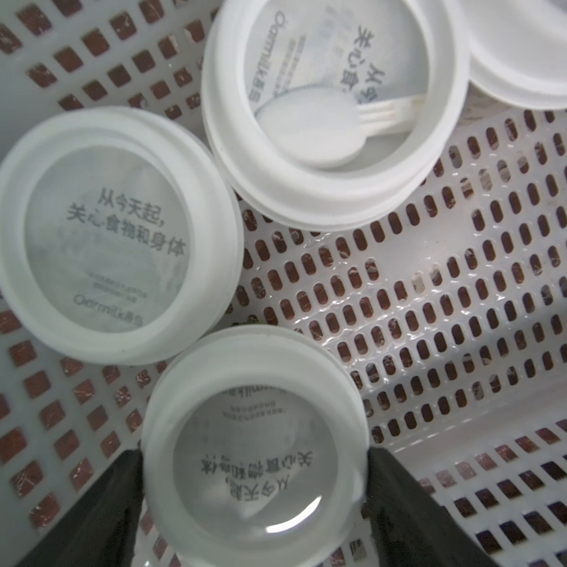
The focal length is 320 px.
(1) sideways and vertical correction to aim the gripper at the pale perforated plastic basket at (507, 310)?
Solution: 13.1 cm to the right, then 0.2 cm up
(2) sideways and vertical correction to aim the gripper at the small white spoon at (315, 123)?
Solution: 1.7 cm to the right, then 8.5 cm up
(3) Along the gripper's pointing direction, would the pale perforated plastic basket at (507, 310) lie beyond a 20 cm advance? Reply YES or NO.
Solution: NO
